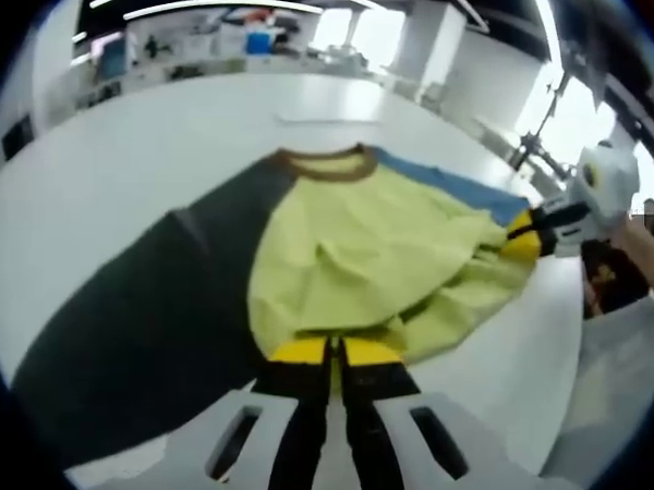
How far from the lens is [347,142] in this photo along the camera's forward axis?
336 mm

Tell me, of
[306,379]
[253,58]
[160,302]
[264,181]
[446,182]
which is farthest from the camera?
[253,58]

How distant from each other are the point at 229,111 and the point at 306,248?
346mm

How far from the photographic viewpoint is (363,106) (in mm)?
536

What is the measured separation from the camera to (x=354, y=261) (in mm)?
155

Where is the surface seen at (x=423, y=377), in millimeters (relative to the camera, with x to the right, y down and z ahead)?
(63, 88, 125)

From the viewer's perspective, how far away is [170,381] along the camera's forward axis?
0.092 meters

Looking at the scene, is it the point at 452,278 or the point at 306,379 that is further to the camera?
the point at 452,278

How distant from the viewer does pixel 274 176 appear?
0.744 ft

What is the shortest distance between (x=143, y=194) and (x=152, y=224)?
0.054m

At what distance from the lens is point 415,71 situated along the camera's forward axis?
307.6cm

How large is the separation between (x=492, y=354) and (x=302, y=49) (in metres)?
2.726

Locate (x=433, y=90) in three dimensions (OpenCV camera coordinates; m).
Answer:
(1.730, -2.527, 2.899)

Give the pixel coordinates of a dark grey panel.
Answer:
(138, 323)

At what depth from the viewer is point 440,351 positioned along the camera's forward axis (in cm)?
13.7

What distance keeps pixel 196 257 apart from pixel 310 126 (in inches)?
11.66

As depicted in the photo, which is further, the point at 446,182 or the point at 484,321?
the point at 446,182

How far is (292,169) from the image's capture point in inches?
9.51
